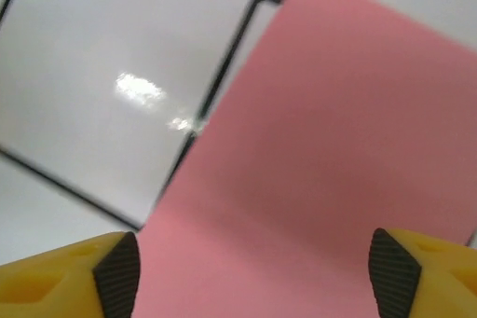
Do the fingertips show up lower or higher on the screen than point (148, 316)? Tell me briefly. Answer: In the image, the fingertips appear higher than point (148, 316).
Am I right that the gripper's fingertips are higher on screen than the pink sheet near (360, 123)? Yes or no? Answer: No.
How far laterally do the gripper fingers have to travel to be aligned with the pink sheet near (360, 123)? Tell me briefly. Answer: I'd say 38 millimeters right.
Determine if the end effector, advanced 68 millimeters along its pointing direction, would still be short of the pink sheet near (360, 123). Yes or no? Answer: no
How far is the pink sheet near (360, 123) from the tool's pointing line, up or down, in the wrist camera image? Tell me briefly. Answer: 12 millimeters up.
